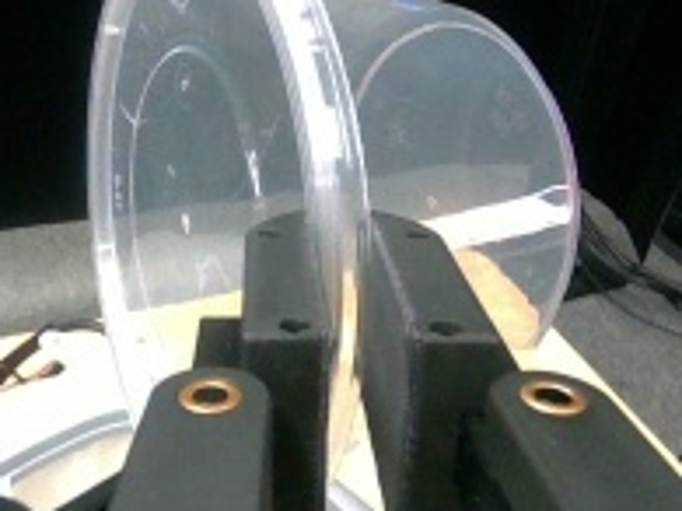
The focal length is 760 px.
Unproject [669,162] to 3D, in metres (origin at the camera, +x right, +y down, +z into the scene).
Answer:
(0.644, -0.184, 1.572)

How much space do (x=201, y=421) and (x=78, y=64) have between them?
1.288m

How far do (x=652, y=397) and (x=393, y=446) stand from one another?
1.554m

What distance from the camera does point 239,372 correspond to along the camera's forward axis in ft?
0.247

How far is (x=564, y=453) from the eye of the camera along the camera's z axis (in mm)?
67

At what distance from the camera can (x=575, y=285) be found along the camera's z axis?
1719 mm

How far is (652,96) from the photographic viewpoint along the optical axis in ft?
5.090

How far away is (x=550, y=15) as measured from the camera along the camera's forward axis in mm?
1546

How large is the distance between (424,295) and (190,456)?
34 millimetres

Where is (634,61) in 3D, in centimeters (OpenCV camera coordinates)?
(57.1, -38.2, 155.0)

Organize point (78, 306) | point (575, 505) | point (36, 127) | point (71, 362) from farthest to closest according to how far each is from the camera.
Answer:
point (78, 306) → point (36, 127) → point (71, 362) → point (575, 505)

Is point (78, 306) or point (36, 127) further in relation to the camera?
point (78, 306)

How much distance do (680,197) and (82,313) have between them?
129.0 centimetres

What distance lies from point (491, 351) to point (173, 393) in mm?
32

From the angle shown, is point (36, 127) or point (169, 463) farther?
point (36, 127)

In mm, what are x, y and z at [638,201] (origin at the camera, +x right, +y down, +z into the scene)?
(617, -115, 1662)

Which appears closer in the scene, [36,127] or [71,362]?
[71,362]

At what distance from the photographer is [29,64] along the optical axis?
3.929 feet

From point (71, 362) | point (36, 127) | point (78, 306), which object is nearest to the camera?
point (71, 362)

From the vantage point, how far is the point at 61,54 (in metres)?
1.208

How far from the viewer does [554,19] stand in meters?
1.557

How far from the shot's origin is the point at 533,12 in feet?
5.012
